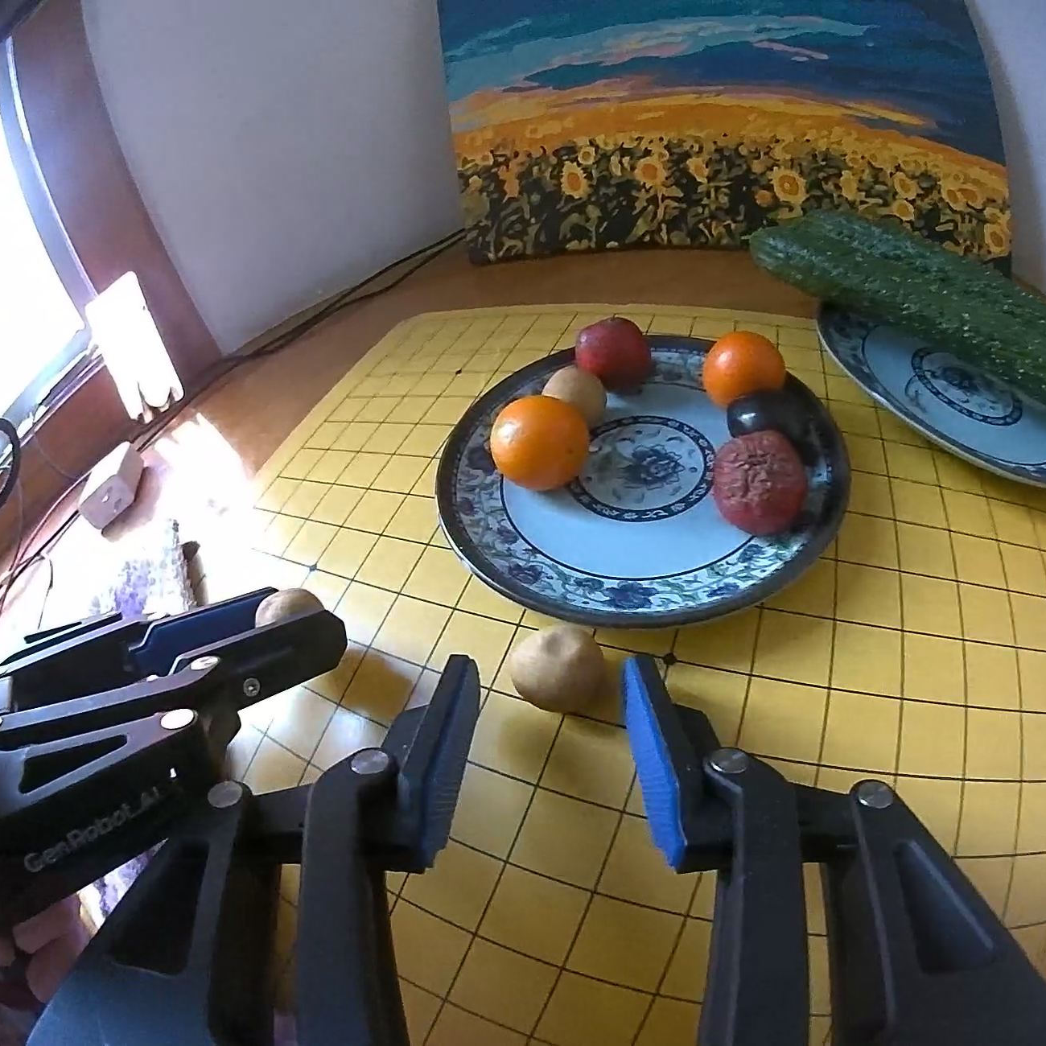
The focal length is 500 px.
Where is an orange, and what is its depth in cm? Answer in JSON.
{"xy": [541, 434], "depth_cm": 16.0}
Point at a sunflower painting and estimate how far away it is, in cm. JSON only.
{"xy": [625, 121], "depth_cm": 28.4}
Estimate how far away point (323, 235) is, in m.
0.398
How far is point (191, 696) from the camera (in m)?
0.079
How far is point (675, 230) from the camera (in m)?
0.328
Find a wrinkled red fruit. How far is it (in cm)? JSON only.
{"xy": [759, 477], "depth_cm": 13.0}
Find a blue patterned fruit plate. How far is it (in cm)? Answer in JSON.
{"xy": [938, 393], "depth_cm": 17.3}
